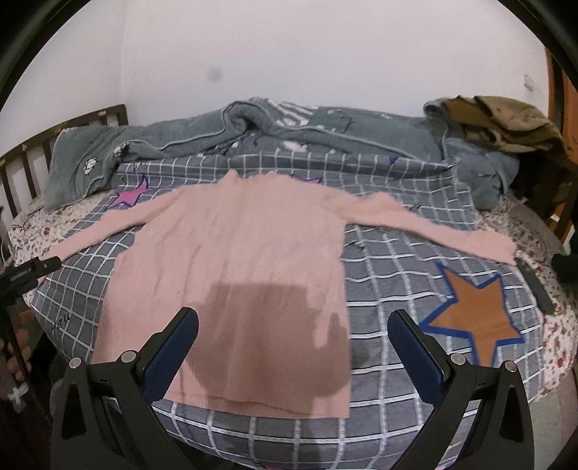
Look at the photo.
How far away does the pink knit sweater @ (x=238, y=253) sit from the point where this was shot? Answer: 290 mm
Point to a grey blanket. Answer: (x=289, y=133)
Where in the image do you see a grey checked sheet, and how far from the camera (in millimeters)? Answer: (x=397, y=282), 248 mm
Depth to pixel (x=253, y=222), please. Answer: 366 mm
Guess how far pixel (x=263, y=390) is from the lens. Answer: 177 mm
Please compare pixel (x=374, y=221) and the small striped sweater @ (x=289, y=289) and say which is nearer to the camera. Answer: Can't see any small striped sweater
